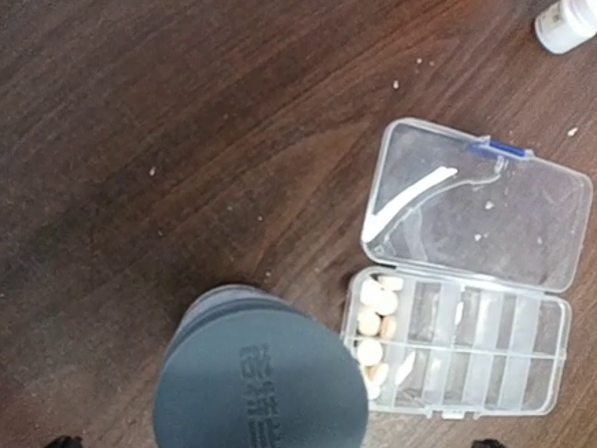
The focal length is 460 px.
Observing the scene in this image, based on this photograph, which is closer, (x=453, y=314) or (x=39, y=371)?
(x=39, y=371)

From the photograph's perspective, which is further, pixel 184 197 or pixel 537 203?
pixel 537 203

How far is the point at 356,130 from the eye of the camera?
22.4 cm

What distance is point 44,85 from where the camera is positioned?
0.642ft

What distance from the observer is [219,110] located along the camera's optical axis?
0.212 meters

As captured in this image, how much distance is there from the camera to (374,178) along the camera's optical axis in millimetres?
204

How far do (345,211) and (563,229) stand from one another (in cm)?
13.1

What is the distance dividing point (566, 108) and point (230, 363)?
0.865 feet

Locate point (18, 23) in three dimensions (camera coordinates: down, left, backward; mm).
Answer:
(-106, 145, -195)

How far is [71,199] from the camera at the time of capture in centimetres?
19.4

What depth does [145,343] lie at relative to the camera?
19.6 cm

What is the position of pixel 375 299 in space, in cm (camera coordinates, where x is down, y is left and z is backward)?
(3.4, -3.6, -20.8)

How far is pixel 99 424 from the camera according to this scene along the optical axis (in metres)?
0.187

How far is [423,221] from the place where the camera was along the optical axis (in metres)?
0.213

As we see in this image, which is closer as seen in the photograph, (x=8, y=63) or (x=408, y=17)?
(x=8, y=63)

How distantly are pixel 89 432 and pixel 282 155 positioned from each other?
0.528 ft

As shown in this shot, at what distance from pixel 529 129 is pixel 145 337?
0.237 meters

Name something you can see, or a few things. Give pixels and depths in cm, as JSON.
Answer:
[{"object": "grey-capped amber bottle", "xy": [260, 400], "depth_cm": 9.9}]
